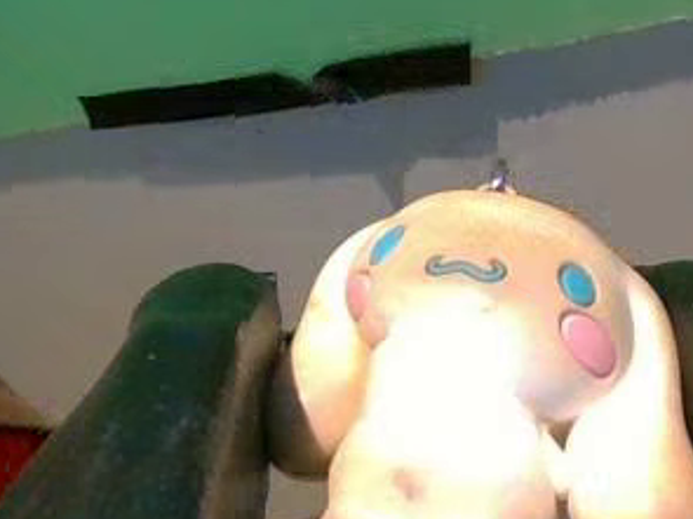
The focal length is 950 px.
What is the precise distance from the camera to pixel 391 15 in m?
0.301

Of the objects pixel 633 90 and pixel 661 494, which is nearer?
pixel 661 494

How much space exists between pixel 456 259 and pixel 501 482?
0.020 m

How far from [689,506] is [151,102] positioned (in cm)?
32.1

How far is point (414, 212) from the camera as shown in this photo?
9.2 cm

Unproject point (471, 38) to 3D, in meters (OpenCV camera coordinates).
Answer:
(0.040, -0.071, 0.299)

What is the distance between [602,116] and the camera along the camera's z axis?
31.9cm

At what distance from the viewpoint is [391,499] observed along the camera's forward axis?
73 mm

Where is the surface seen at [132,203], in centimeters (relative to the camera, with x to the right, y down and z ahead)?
(-10.1, -2.7, 44.6)

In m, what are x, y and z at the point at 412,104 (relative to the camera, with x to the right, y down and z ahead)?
(0.024, -0.057, 0.343)

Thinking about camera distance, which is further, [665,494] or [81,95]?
[81,95]

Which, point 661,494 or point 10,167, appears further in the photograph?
point 10,167

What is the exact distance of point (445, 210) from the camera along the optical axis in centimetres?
8.9

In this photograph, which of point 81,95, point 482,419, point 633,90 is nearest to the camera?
point 482,419

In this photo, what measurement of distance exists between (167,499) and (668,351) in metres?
0.045

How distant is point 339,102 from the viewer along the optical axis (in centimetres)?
33.7

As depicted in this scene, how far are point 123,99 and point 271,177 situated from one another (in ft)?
0.227

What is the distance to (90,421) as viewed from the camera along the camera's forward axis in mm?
70

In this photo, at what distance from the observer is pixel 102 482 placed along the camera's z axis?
0.064 m

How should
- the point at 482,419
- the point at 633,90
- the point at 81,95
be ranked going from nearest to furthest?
the point at 482,419
the point at 633,90
the point at 81,95

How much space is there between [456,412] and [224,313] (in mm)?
23

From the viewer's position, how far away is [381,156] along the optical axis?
36.9 cm

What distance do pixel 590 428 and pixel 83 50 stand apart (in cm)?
31.8
